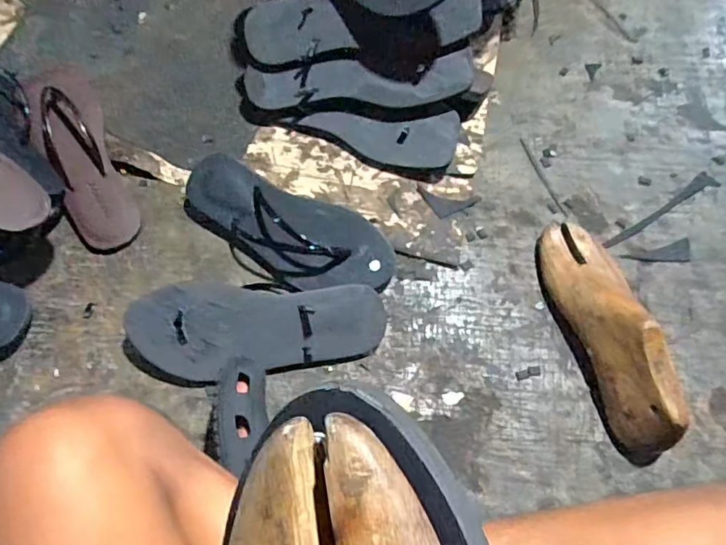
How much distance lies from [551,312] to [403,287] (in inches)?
6.36

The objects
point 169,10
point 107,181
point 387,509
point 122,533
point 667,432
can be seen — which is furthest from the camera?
point 169,10

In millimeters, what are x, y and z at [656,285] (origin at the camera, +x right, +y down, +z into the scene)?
(322, 15, 614)

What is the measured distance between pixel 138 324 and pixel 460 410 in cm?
33.6

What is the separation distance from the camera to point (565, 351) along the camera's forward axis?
581mm

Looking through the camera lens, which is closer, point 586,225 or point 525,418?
point 525,418

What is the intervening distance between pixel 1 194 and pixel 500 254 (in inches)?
20.94

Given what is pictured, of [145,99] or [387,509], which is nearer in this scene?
[387,509]

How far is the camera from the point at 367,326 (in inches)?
22.09

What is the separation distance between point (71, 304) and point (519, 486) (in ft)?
1.673

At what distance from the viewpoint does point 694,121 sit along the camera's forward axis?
2.323 feet

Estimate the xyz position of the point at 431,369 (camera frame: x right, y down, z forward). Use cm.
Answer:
(7.1, 10.1, 56.9)

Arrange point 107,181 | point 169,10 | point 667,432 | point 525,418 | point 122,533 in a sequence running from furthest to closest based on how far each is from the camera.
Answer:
point 169,10
point 107,181
point 525,418
point 667,432
point 122,533

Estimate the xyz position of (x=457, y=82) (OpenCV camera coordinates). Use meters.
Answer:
(0.108, -0.217, 0.626)

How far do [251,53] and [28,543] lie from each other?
542mm

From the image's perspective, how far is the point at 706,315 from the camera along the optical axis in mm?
600

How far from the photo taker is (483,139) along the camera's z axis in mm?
686

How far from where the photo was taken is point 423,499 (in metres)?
0.153

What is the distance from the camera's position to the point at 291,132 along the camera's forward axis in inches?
26.04

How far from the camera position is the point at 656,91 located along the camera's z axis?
0.726m

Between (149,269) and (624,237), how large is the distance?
551 mm

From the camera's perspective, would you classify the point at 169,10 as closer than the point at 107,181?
No

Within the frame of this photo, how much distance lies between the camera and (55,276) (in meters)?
0.598
